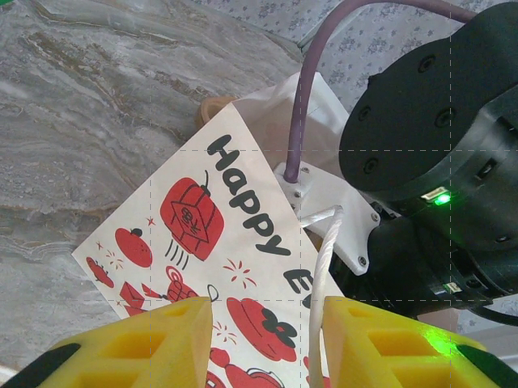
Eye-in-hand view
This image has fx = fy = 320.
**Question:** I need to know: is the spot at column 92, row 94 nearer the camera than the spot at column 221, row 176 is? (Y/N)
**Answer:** N.

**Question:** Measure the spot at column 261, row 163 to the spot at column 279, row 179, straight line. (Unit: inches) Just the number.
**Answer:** 0.9

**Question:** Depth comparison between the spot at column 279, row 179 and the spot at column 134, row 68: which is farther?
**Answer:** spot at column 134, row 68

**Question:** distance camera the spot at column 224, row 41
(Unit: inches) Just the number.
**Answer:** 25.5

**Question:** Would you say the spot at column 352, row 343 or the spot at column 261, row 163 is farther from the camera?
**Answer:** spot at column 261, row 163

